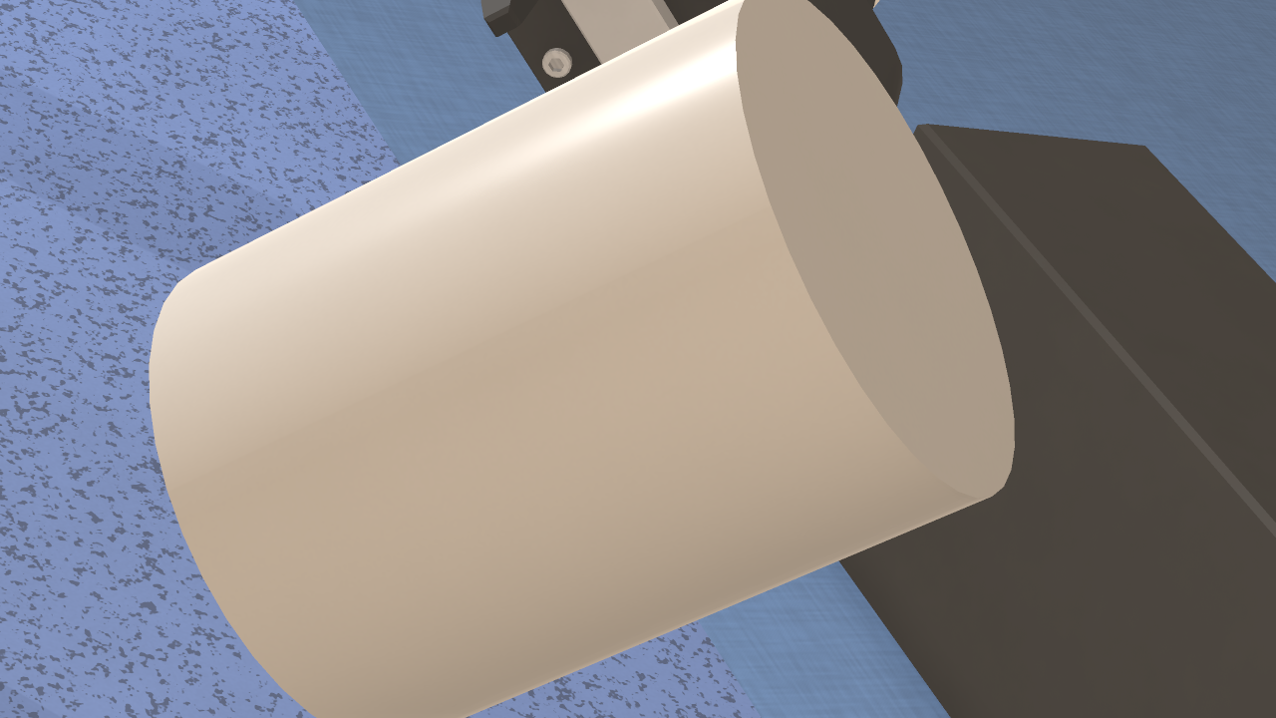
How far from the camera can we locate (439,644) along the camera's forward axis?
0.427 metres

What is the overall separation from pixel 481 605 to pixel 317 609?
0.075ft

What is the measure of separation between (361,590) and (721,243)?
0.072 m

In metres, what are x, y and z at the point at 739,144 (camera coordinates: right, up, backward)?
(0.013, 0.027, -0.396)

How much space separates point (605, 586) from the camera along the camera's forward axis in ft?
1.375

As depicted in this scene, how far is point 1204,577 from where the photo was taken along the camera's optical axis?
1.816 meters

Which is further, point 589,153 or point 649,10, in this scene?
point 649,10

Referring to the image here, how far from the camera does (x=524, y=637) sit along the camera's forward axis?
0.427 m

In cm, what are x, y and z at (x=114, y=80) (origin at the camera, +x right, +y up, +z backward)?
(-11.5, 6.1, -68.5)

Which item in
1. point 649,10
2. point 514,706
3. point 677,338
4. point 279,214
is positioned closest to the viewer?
point 677,338

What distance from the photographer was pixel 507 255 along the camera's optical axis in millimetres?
410

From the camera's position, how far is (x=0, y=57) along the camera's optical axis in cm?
67.6

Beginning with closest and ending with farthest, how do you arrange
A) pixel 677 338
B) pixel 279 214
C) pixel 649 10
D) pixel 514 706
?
1. pixel 677 338
2. pixel 649 10
3. pixel 514 706
4. pixel 279 214

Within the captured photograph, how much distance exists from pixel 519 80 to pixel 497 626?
7.023ft

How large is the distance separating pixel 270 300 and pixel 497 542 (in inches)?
1.89

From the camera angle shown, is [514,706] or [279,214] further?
[279,214]

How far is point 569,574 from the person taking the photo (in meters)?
0.417

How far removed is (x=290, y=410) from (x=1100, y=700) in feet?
4.972

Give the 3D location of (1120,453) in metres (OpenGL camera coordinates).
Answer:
(0.290, -0.057, -1.880)

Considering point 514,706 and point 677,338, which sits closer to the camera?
point 677,338

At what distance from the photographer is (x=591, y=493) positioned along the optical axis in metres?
0.409

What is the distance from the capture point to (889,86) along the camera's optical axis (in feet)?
1.845

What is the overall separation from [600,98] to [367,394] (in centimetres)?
5.0
